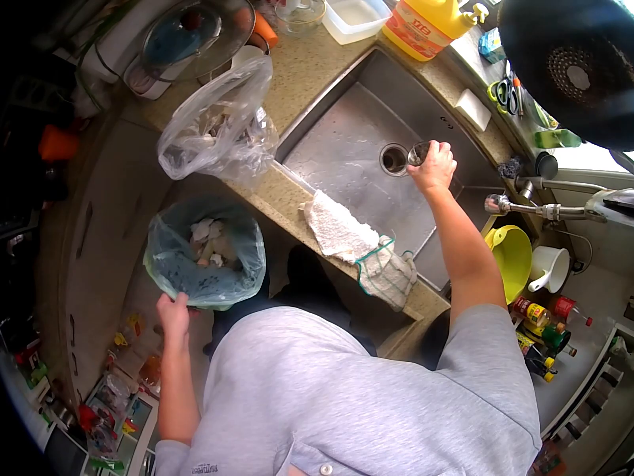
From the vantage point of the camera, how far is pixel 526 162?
506 mm

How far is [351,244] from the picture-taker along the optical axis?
515mm

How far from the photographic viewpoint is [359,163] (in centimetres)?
71.4

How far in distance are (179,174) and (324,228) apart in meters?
0.301

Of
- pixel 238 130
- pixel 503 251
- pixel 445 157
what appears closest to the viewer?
pixel 238 130

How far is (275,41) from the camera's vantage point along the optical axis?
1.256ft

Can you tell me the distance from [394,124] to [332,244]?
466mm

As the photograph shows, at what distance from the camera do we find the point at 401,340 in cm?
58.3

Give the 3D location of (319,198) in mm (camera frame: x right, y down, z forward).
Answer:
(4, -81, 490)

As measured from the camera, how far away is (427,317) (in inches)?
22.80

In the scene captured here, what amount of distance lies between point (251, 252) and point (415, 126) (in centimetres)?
83.0

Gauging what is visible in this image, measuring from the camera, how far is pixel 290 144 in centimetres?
65.7

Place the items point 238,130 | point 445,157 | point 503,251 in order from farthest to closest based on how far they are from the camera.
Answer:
point 503,251, point 445,157, point 238,130

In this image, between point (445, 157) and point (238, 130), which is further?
point (445, 157)

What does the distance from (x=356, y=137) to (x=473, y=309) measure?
600 millimetres

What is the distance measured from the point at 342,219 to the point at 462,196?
38.75 inches

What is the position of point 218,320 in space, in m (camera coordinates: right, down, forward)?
(-0.235, 0.192, 0.520)

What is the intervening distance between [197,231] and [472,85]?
2.758 feet

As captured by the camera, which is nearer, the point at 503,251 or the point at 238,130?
the point at 238,130

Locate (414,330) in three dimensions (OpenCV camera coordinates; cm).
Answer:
(25.6, 25.0, 58.2)

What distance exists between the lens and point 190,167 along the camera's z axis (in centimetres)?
35.4

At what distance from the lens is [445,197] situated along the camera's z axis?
0.445m
